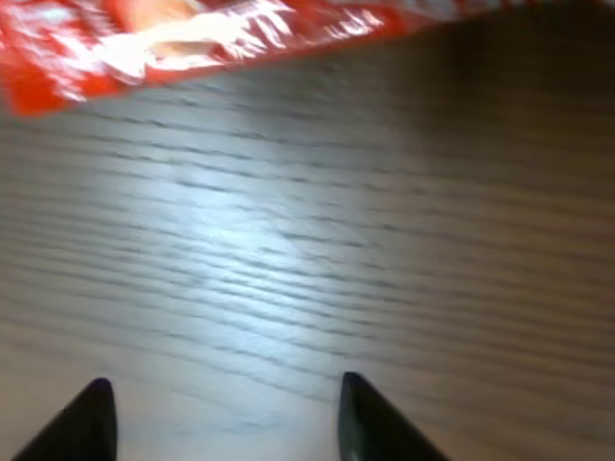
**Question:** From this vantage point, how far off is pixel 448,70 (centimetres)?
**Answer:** 12.2 centimeters

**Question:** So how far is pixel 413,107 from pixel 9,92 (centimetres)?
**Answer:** 9.7 centimeters

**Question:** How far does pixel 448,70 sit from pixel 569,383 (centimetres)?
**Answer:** 9.4 centimeters

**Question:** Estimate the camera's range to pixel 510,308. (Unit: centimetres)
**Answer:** 15.0 centimeters

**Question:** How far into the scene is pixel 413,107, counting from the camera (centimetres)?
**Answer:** 12.6 centimeters

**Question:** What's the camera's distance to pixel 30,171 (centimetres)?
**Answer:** 14.0 centimeters

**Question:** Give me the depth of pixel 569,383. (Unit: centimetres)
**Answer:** 16.0 centimeters

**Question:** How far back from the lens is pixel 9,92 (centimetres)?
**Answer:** 12.4 centimeters

